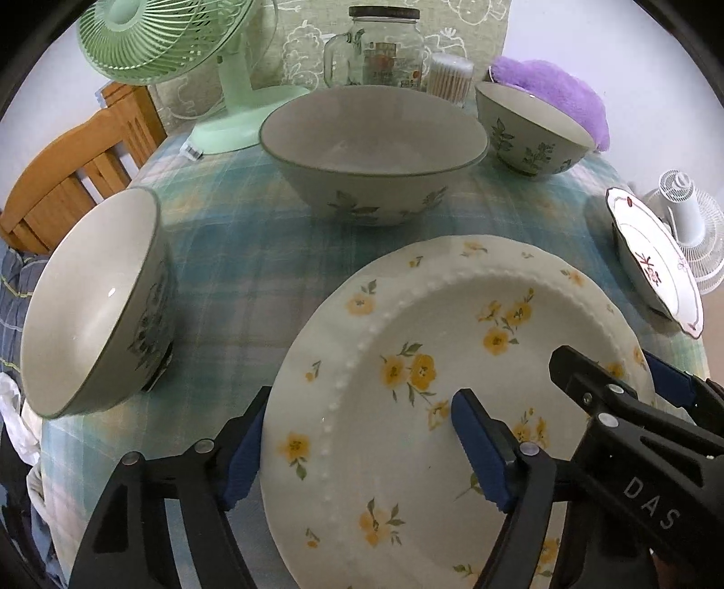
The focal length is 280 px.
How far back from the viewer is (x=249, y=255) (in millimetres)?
165

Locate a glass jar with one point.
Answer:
(376, 50)

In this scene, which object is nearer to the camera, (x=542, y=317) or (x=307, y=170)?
(x=307, y=170)

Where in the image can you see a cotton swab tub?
[450,77]

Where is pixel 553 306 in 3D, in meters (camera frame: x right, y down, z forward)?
(0.100, -0.005, 0.123)

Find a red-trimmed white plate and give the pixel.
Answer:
[654,263]

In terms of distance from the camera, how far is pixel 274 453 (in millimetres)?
86

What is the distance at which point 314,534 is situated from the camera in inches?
2.90

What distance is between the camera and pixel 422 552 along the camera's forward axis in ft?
0.289

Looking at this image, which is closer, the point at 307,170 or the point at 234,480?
the point at 234,480

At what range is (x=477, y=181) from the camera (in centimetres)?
20.4

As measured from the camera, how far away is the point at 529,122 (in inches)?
5.64

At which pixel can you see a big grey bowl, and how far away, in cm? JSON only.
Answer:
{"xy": [373, 150], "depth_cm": 16.8}

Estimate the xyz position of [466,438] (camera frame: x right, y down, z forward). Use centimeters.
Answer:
(3.9, 4.6, 9.3)

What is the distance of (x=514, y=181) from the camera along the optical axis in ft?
0.685

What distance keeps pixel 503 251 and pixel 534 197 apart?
13.1 centimetres

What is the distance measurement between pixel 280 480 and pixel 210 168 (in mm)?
274

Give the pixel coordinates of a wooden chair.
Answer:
[77,172]

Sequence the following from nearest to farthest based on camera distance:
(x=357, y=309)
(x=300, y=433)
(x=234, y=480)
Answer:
(x=234, y=480), (x=300, y=433), (x=357, y=309)

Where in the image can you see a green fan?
[181, 45]

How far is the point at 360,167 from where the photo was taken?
16.5 centimetres

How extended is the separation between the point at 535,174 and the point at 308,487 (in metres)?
0.295
